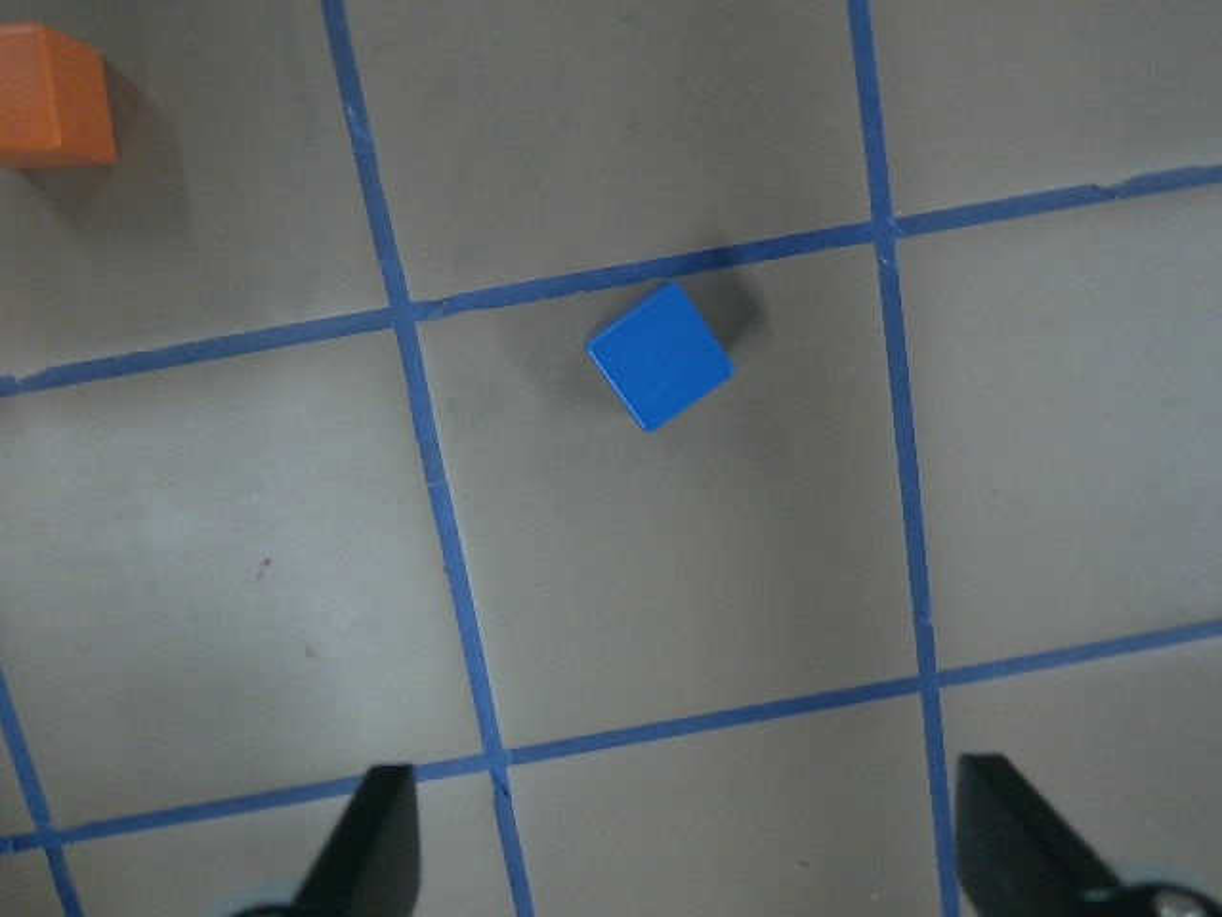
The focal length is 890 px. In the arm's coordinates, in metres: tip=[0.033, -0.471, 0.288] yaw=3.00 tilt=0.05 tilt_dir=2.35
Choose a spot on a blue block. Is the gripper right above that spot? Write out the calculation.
Blue block: pixel (659, 354)
Going straight down, the gripper lands at: (617, 491)
Offset right in the picture ≈ 0.018 m
Offset up in the picture ≈ 0.070 m
Picture right, in the arm's axes = (cos(yaw), sin(yaw)) = (cos(3.00), sin(3.00)) = (-0.990, 0.141)
Picture up, in the arm's axes = (-sin(yaw), cos(yaw)) = (-0.141, -0.990)
Move = offset right · picture right + offset up · picture up = 0.018 · (-0.990, 0.141) + 0.070 · (-0.141, -0.990) = (-0.028, -0.067) m
Target = tip + move = (0.033, -0.471) + (-0.028, -0.067) = (0.005, -0.538) m
Distance to move = √((-0.028)² + (-0.067)²) = 0.073 m
Lined up (within 0.02 m)? 0.073 ≥ 0.02, so no
